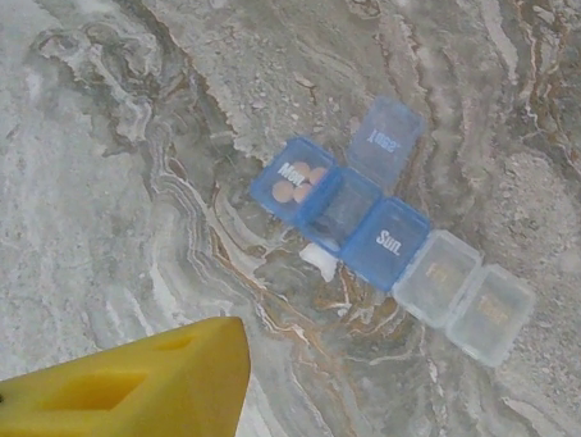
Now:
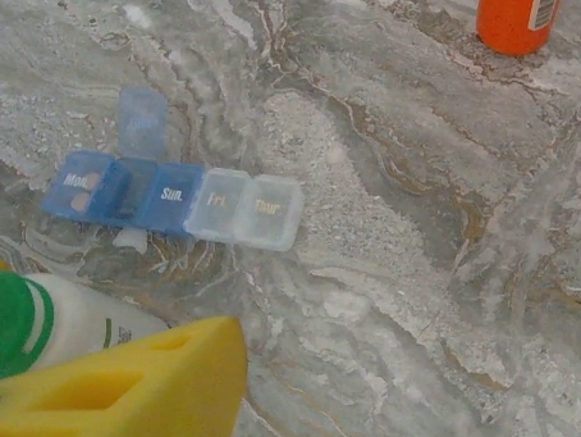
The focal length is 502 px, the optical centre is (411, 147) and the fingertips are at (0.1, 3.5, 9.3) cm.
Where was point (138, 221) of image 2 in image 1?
[343, 253]
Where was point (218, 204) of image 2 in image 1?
[437, 279]
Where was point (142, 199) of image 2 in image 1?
[351, 225]
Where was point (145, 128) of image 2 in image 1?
[381, 146]
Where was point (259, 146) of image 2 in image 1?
[487, 210]
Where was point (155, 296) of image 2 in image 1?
[326, 341]
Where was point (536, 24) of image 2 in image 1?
out of view
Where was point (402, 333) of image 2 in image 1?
out of view
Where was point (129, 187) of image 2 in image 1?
[336, 196]
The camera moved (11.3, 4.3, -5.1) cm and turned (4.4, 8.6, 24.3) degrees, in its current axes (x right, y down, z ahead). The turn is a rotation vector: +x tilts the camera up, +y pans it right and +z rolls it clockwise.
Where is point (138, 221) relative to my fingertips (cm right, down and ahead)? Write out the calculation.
Same point in image 1: (343, 253)
Lens distortion: small
With the camera's turn undone = (343, 253) rotated by (-4.4, -8.6, -24.3) degrees = (325, 332)
Shift in x = 325 - 138 = 187 px
Pixels from centre = 325 - 411 = -86 px
Depth = (focal length · move right - pixels from centre · move ahead) / shift = (502 · 11.3 - (-86) · (-5.1)) / 187 = (5672.6 - 438.6) / 187 = 5234 / 187 = 28.0 cm
Right of the camera ≈ -15.4 cm
Down from the camera ≈ 4.1 cm
Offset = (right, down, depth) - fingertips = (-15.4, 4.1, 28.0) - (0.1, 3.5, 9.3) = (-15.5, 0.6, 18.7) cm
Between the fingers? no
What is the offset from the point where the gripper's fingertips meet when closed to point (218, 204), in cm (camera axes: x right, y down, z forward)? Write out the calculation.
Same point in image 1: (437, 279)
Lens distortion: small
With the camera's turn undone = (437, 279) rotated by (-4.4, -8.6, -24.3) degrees = (425, 312)
Shift in x = 425 - 218 = 207 px
Pixels from centre = 425 - 411 = 14 px
Depth = (focal length · move right - pixels from centre · move ahead) / shift = (502 · 11.3 - 14 · (-5.1)) / 207 = (5672.6 - (-71.4)) / 207 = 5744 / 207 = 27.7 cm
Right of the camera = (x - centre x) · depth / focal length = (218 - 411) · 27.7 / 502 = -10.6 cm
Down from the camera = (y - centre y) · depth / focal length = (204 - 147) · 27.7 / 502 = 3.1 cm
Offset = (right, down, depth) - fingertips = (-10.6, 3.1, 27.7) - (0.1, 3.5, 9.3) = (-10.7, -0.4, 18.4) cm
Between the fingers? no
